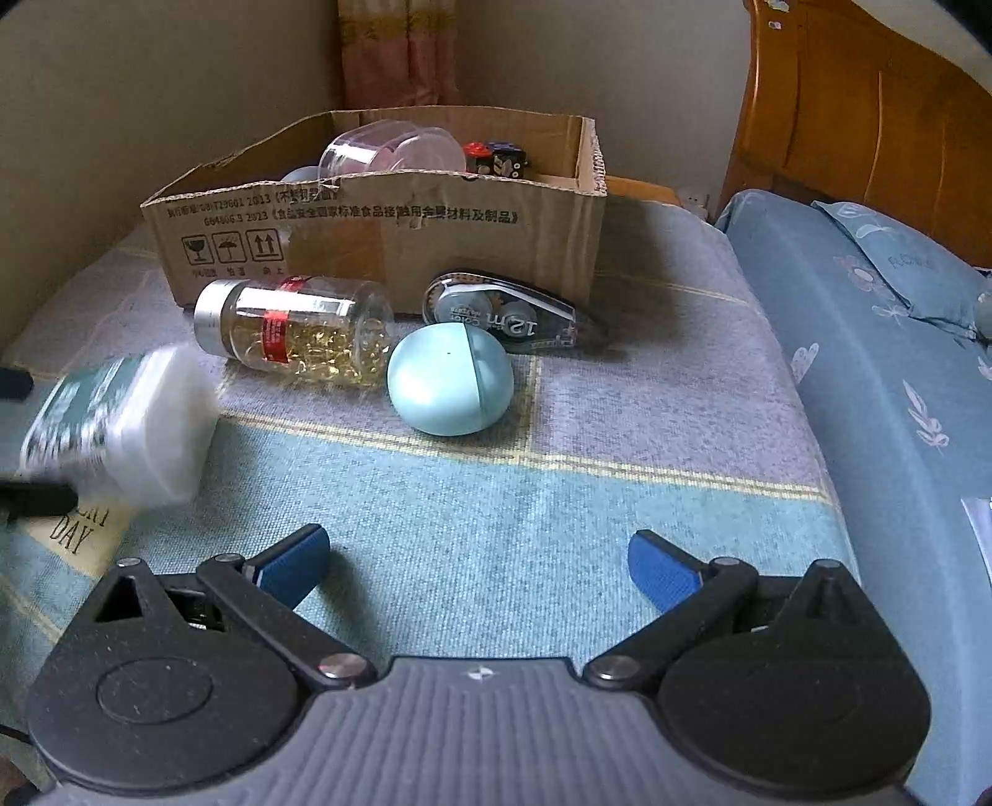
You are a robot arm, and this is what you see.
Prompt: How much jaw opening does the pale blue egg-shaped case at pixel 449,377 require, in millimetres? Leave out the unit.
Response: 52

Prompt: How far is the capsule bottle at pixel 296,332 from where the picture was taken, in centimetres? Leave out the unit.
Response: 17.6

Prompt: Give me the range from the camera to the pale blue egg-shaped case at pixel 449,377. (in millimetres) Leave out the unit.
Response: 175

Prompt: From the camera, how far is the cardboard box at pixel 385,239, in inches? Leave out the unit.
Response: 7.8

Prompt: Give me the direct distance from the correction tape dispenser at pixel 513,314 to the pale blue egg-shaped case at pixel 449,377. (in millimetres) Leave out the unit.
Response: 49

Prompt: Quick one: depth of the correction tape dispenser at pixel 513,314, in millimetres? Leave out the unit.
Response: 203

